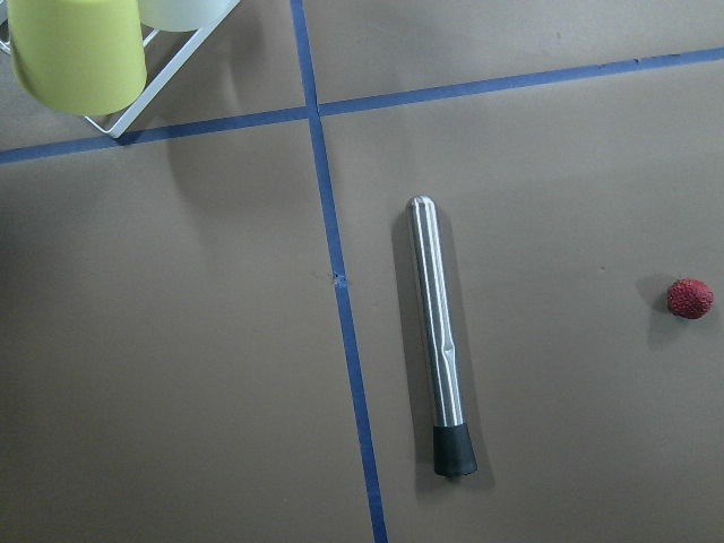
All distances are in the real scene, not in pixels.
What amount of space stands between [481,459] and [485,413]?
0.035 m

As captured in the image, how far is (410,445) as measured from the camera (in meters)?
0.403

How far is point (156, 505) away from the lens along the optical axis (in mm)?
393

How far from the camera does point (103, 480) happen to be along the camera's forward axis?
392 mm

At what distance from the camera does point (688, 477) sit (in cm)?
40.9

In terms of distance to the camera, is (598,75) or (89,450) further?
(598,75)

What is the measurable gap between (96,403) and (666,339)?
44.2 centimetres

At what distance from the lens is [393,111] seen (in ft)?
1.363

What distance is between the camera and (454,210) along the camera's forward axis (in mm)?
413

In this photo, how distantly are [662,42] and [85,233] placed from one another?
0.483 metres

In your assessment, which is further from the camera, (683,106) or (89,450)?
(683,106)

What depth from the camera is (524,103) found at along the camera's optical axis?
0.420 meters

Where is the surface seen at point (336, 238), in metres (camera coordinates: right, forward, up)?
(-0.020, 0.409, 0.028)

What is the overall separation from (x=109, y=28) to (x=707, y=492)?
0.522m

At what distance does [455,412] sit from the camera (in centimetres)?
38.9

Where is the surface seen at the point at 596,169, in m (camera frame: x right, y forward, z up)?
(0.187, 0.419, 0.084)

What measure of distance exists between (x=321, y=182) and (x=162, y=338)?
17.1 centimetres

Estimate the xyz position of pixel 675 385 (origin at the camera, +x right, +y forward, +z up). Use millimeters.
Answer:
(246, 413, -87)

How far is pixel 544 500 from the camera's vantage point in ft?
1.327

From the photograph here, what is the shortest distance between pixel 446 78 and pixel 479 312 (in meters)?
0.187

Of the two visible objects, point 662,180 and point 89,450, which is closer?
point 89,450
